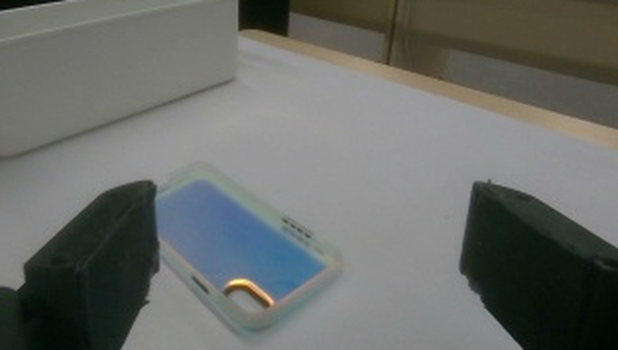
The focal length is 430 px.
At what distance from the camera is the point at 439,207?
11.81 inches

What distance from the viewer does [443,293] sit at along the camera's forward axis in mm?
237

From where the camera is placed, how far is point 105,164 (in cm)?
32.5

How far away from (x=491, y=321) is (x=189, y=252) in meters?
0.17

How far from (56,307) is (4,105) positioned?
1.068ft

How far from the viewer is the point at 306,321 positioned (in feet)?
0.71

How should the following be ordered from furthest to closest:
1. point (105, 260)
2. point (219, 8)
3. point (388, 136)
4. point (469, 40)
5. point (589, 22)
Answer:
1. point (469, 40)
2. point (589, 22)
3. point (219, 8)
4. point (388, 136)
5. point (105, 260)

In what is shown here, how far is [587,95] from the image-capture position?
1877 millimetres

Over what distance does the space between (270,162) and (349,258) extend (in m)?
0.12

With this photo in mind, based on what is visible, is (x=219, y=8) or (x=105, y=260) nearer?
(x=105, y=260)

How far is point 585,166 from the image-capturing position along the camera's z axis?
352 mm

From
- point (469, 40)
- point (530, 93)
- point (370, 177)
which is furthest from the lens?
point (530, 93)

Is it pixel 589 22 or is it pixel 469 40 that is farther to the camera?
pixel 469 40

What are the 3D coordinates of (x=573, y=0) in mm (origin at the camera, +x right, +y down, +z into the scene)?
(796, -527, 1363)

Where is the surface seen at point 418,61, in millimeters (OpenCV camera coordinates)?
(492, -516, 1999)

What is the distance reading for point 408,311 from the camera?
0.739 feet

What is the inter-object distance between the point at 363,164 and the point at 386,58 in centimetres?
160.7

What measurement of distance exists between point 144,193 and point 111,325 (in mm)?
27

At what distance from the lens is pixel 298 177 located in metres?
0.32

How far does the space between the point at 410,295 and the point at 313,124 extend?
0.20 m

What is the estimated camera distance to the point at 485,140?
38.0 cm

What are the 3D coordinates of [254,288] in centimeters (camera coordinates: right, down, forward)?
(-3.0, 6.2, 23.1)

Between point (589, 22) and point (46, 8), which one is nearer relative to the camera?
point (46, 8)
